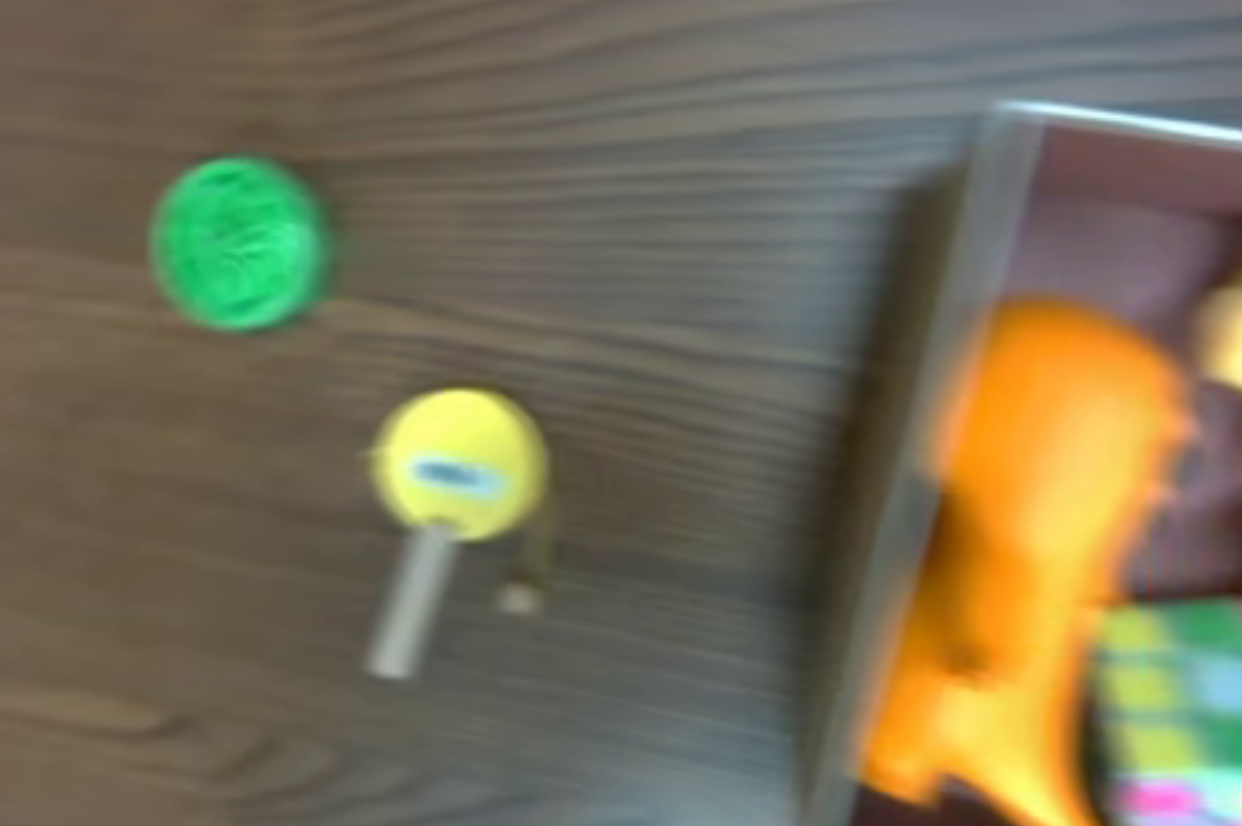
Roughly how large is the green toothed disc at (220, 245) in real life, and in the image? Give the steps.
True size ≈ 5.6 cm
Endpoints: (153, 245), (324, 245)
Size in pixels = 324 − 153 = 171 px
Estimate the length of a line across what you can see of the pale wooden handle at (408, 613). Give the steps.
True size ≈ 5.8 cm
Endpoints: (387, 678), (439, 522)
Size in pixels = √((439 − 387)² + (678 − 522)²) = 164 px
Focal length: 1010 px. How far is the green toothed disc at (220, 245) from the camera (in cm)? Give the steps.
Depth = focal length × true size / size in pixels = 1010 × 5.6 / 171 = 33.1 cm
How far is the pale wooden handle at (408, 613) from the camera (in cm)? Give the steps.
Depth = focal length × true size / size in pixels = 1010 × 5.8 / 164 = 35.7 cm
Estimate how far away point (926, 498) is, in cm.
26.4
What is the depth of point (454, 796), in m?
0.36
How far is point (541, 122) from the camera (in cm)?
31.4
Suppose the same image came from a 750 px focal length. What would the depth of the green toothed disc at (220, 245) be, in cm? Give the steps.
Depth = focal length × true size / size in pixels = 750 × 5.6 / 171 = 24.6 cm
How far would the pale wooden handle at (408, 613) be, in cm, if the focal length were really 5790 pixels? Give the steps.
Depth = focal length × true size / size in pixels = 5790 × 5.8 / 164 = 204.8 cm
